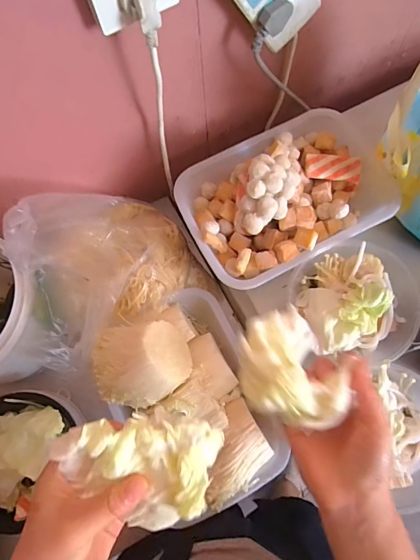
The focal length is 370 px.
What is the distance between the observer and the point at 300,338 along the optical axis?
1.063 feet

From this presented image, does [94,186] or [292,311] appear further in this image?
[94,186]

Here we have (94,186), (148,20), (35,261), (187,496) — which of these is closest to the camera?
(187,496)

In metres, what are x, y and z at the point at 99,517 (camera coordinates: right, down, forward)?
(-0.079, 0.170, 0.267)

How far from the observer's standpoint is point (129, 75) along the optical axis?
1.530ft

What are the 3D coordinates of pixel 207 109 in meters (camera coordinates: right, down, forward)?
(-0.004, -0.270, 0.590)

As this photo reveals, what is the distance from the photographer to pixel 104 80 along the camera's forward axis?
1.558ft

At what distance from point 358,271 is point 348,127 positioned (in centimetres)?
29.4

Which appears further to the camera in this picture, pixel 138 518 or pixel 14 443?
pixel 14 443

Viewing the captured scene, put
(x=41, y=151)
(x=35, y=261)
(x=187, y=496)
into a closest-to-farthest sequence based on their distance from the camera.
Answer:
(x=187, y=496) → (x=35, y=261) → (x=41, y=151)

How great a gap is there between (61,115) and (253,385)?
1.413ft

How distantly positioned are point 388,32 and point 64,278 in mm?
697

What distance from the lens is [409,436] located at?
43.6 cm

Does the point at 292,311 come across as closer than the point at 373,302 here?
Yes

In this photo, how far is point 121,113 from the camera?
1.715 feet

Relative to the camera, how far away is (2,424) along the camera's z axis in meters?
0.501

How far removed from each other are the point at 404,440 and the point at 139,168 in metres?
0.538

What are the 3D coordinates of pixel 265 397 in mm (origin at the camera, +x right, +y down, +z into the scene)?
(46, 98, 312)

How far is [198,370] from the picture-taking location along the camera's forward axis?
0.530m

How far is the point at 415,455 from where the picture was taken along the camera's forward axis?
0.435 meters

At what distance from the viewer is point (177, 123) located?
577 millimetres

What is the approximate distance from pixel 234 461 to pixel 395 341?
0.855ft

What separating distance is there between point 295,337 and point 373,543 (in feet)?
0.552
